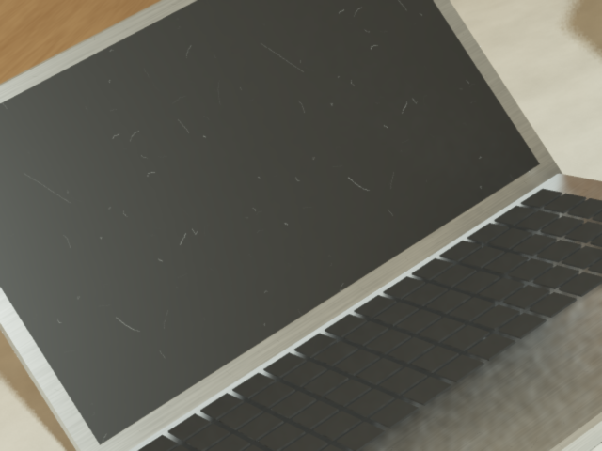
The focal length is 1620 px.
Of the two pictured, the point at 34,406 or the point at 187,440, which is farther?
the point at 34,406

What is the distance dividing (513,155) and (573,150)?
72 millimetres

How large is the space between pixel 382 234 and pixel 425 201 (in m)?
0.03

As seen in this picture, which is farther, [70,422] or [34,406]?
[34,406]

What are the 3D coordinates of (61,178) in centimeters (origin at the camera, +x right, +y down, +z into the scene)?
(-11.7, -2.3, 78.7)

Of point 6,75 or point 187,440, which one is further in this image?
point 6,75

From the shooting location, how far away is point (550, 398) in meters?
0.67

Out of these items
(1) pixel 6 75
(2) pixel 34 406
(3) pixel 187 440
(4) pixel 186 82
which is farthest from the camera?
(1) pixel 6 75

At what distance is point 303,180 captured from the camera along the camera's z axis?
826 millimetres

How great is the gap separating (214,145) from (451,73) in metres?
0.14

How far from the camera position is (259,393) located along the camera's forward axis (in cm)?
76.8

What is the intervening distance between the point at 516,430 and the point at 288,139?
0.769 feet

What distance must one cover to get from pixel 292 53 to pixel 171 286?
14.3cm

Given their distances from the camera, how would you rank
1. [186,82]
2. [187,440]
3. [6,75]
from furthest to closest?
[6,75] → [186,82] → [187,440]

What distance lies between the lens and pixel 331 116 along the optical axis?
84.0 centimetres

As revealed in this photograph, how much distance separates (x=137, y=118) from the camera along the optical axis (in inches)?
31.76

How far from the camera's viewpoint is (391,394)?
28.38 inches

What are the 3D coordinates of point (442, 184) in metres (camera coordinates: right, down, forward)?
(0.074, -0.022, 0.849)

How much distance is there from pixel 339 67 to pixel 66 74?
0.474 ft

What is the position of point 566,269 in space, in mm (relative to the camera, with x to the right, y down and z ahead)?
(126, 21, 766)

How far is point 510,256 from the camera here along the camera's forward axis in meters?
0.80

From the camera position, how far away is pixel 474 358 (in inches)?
28.46

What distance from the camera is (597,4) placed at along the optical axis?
1.14 meters
